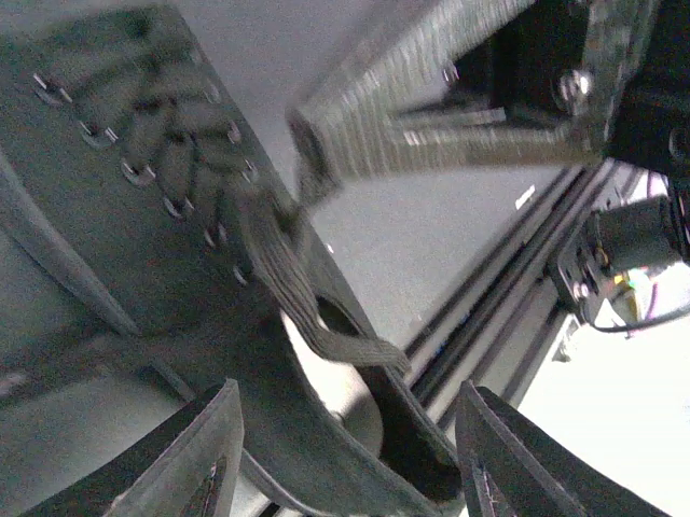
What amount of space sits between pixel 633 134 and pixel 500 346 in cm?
20.8

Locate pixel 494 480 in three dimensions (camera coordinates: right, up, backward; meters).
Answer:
(0.027, -0.039, -0.075)

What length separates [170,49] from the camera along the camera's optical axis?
136mm

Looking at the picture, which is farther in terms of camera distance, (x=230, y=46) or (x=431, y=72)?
(x=230, y=46)

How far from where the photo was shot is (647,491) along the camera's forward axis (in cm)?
37.5

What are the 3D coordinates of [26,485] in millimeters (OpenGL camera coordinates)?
(-99, -70, -130)

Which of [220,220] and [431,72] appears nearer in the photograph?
[431,72]

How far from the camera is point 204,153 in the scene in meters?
0.13

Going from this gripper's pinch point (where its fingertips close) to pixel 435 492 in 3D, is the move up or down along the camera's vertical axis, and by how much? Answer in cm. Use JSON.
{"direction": "down", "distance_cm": 4.9}

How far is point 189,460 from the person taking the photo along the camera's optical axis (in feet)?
0.22

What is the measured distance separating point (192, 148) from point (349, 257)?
0.12 meters

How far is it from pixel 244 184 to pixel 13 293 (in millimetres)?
85

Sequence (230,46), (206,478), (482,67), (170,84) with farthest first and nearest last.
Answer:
(230,46) > (170,84) > (482,67) > (206,478)

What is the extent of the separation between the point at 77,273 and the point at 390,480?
0.12 metres

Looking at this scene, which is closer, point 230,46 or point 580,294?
point 230,46

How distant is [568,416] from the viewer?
322 millimetres

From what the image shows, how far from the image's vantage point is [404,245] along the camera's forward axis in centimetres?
25.6

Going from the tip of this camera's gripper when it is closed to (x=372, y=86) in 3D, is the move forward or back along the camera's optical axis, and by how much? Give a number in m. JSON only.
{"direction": "back", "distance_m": 0.017}

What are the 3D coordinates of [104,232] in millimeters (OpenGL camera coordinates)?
(-74, 9, -129)

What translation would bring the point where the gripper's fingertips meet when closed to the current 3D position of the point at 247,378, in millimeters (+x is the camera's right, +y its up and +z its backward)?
(-33, -5, -42)

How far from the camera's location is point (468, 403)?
86mm

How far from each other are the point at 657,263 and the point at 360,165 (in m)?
0.39

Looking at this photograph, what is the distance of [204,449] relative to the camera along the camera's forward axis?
73 millimetres

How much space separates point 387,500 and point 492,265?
20.6cm

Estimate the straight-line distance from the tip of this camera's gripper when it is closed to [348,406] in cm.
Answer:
8.9

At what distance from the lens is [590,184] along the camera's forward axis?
1.435 feet

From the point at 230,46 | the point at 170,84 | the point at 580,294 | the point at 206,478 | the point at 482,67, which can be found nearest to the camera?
the point at 206,478
